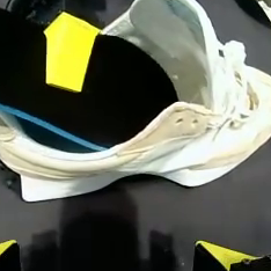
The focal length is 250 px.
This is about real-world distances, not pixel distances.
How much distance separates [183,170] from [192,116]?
0.279 feet

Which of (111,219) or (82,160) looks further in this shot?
(111,219)

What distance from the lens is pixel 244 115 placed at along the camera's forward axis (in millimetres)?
189

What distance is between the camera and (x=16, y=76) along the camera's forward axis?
0.105m

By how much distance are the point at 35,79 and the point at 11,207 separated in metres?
0.142

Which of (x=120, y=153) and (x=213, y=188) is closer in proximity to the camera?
(x=120, y=153)

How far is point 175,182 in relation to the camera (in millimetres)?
232

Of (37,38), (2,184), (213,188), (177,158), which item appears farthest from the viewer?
(213,188)

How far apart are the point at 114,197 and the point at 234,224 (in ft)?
0.412

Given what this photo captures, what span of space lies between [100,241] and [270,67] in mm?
338

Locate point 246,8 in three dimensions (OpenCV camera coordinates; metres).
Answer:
(0.217, -0.244, 0.392)

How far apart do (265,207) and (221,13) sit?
314 millimetres

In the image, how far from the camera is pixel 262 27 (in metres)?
0.374

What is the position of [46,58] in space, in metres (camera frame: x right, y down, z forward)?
(-0.046, -0.042, 0.120)

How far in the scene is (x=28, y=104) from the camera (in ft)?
0.352

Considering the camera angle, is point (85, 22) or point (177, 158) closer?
point (85, 22)

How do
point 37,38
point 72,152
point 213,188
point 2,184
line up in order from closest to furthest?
point 37,38
point 72,152
point 2,184
point 213,188

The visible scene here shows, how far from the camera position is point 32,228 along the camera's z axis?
0.193 meters

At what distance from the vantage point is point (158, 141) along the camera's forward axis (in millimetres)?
143

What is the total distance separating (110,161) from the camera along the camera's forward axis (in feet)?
0.451

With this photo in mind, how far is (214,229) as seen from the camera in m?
0.218

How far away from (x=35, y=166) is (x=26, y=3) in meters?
0.136

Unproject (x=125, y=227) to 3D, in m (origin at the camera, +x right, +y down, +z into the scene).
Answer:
(-0.008, 0.082, 0.208)
